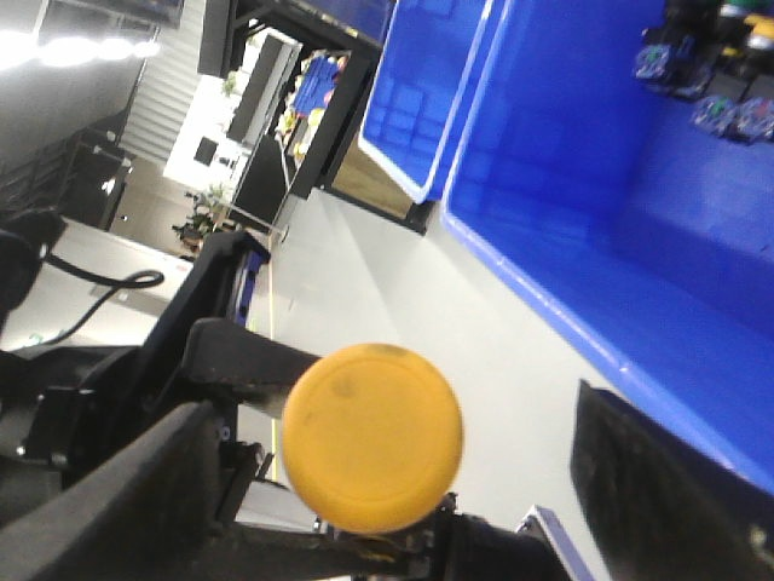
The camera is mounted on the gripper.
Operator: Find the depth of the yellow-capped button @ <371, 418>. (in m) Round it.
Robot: Approximately 0.12 m
